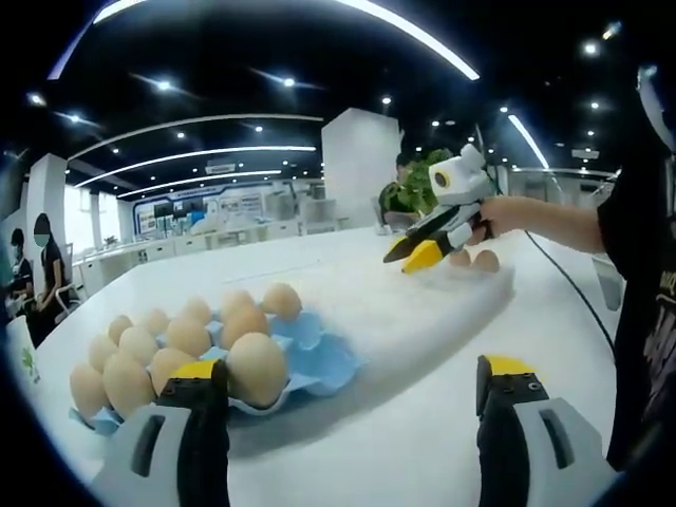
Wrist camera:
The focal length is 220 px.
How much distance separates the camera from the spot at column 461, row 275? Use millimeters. around 278 mm
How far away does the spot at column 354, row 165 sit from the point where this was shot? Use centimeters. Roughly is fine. around 324 cm
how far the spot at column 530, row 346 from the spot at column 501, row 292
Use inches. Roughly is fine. around 4 in
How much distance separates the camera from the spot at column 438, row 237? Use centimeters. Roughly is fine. around 24 cm
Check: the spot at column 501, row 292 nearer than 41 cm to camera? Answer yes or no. yes
